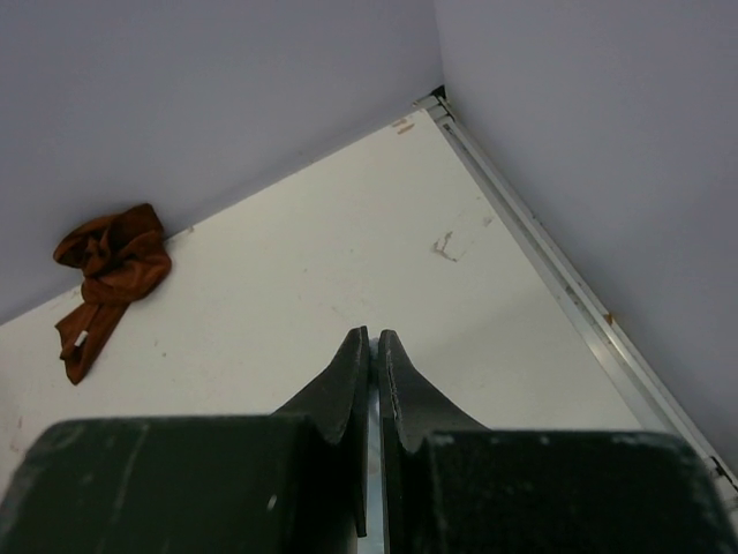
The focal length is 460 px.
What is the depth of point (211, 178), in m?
0.737
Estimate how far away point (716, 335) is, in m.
0.410
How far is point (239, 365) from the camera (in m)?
0.639
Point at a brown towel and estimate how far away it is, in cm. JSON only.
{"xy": [119, 253], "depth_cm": 69.7}
